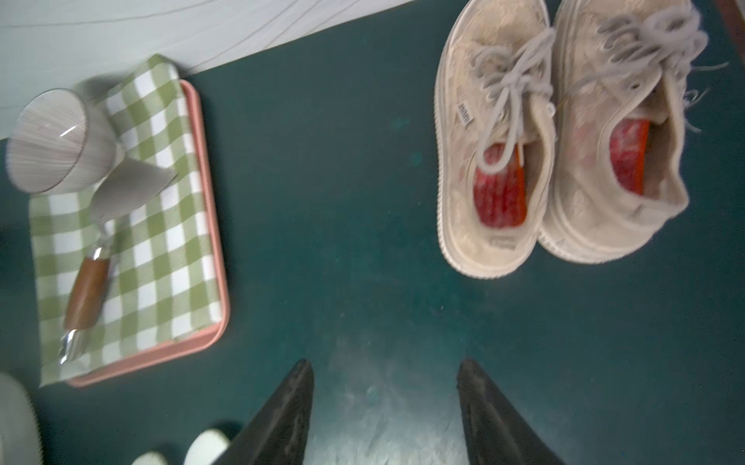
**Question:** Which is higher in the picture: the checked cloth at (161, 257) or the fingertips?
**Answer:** the checked cloth at (161, 257)

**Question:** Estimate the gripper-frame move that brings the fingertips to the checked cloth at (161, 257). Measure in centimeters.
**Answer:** 25.3 left / 7.5 down / 19.3 forward

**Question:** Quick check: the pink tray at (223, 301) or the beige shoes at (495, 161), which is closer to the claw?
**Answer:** beige shoes

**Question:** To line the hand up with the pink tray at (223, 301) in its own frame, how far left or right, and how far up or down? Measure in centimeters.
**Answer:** 16.4 left / 10.0 down

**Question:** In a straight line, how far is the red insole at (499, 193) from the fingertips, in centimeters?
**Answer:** 14.6

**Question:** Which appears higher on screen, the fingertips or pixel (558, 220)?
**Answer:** pixel (558, 220)

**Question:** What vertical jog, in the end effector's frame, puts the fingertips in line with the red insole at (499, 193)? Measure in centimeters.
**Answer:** 2.6 up

